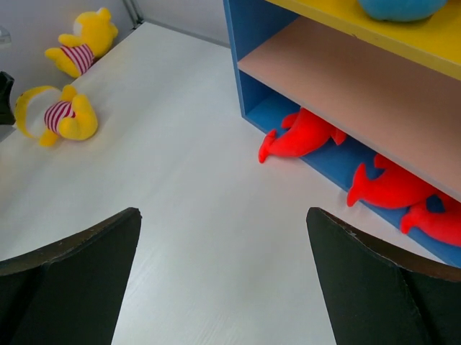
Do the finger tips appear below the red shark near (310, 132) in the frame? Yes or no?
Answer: Yes
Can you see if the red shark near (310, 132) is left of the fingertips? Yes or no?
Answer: No
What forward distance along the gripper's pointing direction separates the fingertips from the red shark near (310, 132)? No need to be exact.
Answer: Approximately 11 inches
